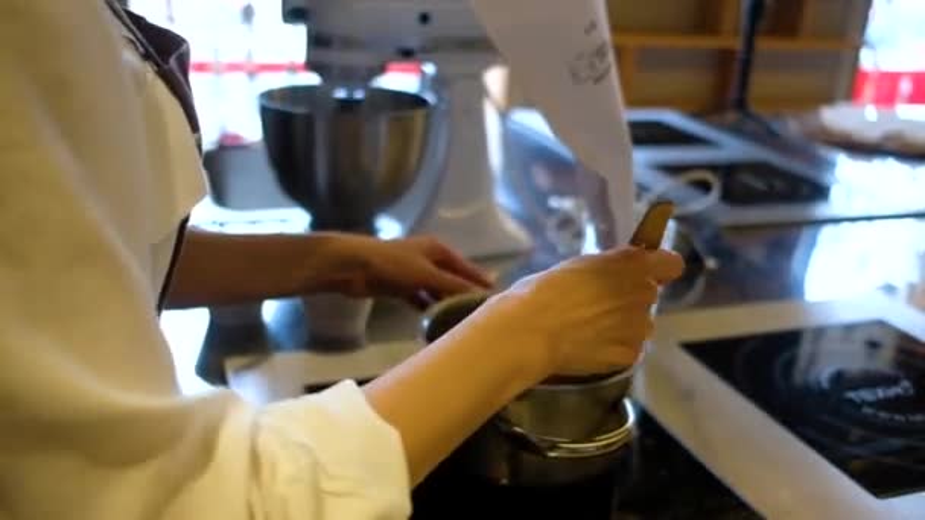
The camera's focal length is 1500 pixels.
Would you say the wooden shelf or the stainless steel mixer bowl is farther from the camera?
the wooden shelf

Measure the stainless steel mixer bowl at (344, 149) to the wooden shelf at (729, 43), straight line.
2.63 m

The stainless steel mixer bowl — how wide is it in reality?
0.19 m

